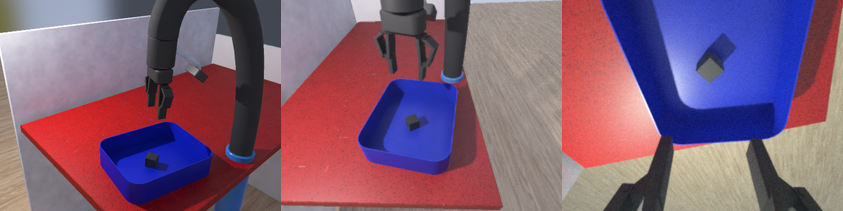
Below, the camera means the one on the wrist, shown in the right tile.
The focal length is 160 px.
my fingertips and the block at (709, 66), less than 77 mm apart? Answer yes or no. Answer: no
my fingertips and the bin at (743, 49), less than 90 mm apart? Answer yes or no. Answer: no
